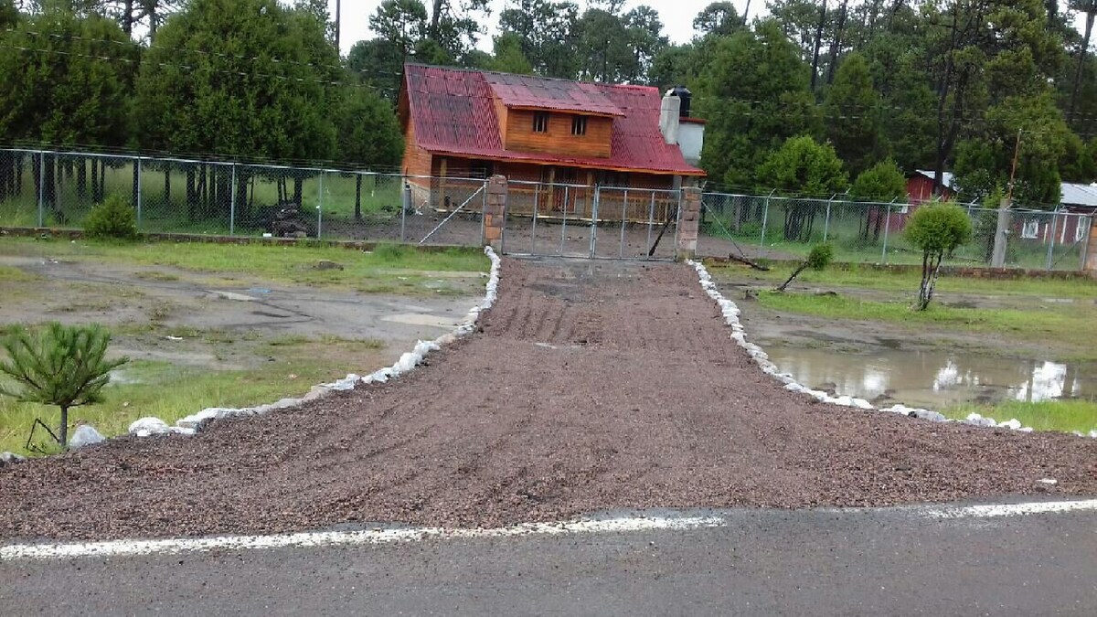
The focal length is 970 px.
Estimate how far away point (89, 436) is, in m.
6.566
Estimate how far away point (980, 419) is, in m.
9.297
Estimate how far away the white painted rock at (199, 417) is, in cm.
724.2
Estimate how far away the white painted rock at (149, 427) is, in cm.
688.7
